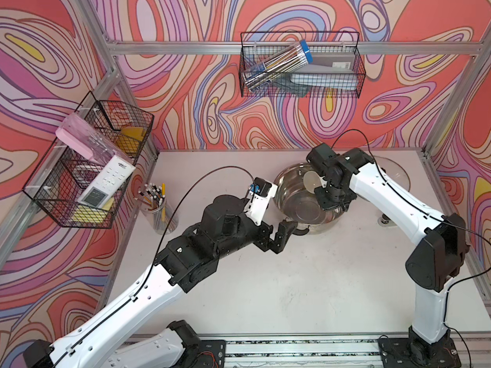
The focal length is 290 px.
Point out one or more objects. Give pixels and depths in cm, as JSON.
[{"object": "tube of pencils blue cap", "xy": [256, 78], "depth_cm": 82.2}, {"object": "pink box in basket", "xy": [83, 135], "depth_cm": 72.0}, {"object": "yellow sticky notes pad", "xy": [83, 214], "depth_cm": 73.6}, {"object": "white calculator device", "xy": [114, 175], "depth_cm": 69.4}, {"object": "clear pen holder cup", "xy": [153, 202], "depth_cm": 87.4}, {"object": "white grey box in basket", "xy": [326, 70], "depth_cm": 89.7}]
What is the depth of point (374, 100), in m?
1.09
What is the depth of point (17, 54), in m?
0.61
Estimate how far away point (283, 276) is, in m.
0.88
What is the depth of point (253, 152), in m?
1.27
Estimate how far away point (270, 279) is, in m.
0.88
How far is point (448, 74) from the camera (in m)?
1.01
